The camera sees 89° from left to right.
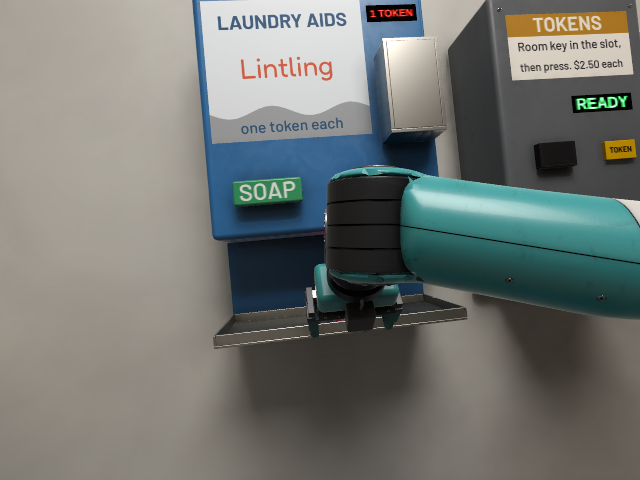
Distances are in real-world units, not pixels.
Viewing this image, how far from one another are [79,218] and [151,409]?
418mm

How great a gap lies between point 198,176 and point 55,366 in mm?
476

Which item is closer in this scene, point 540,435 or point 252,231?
point 252,231

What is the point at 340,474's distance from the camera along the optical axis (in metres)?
0.70

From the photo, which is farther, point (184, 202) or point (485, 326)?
point (485, 326)

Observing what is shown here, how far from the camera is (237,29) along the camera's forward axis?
1.797 ft

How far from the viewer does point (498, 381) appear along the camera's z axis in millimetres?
733

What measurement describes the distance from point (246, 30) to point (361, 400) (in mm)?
747

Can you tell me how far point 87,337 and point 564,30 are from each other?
1090 millimetres

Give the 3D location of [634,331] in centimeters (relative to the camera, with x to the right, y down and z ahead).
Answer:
(73.7, 21.4, 76.5)

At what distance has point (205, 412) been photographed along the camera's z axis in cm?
67.7

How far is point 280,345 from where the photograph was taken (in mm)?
695

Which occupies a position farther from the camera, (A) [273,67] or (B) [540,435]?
(B) [540,435]

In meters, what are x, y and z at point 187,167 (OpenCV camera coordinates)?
(-0.280, -0.153, 0.690)

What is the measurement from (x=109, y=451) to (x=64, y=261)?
0.39 metres

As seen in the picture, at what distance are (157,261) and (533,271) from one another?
67.6 cm

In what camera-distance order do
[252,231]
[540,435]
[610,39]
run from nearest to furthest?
[252,231]
[610,39]
[540,435]

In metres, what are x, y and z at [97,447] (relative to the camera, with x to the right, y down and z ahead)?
(-0.448, 0.417, 0.657)

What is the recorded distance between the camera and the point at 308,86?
21.84 inches

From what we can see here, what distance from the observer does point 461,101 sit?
70.2 cm

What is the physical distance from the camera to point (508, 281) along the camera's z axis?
0.19 meters

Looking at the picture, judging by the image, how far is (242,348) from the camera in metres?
0.69

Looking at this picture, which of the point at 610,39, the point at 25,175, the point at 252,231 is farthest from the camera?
the point at 25,175
